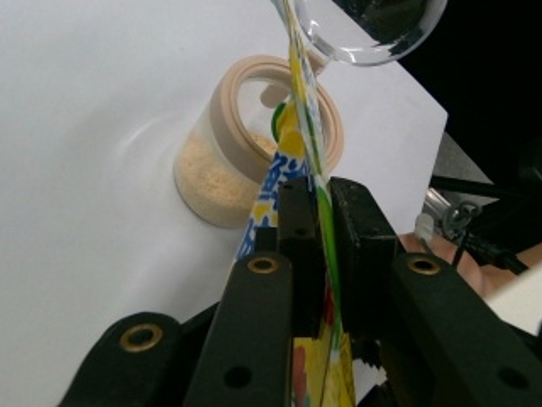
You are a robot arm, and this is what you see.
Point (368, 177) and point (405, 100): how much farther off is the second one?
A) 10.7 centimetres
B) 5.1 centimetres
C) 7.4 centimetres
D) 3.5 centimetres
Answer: C
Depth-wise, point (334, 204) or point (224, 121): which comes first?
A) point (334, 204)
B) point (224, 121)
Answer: A
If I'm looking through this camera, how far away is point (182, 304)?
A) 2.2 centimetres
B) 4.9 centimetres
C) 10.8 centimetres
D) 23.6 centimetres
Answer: D
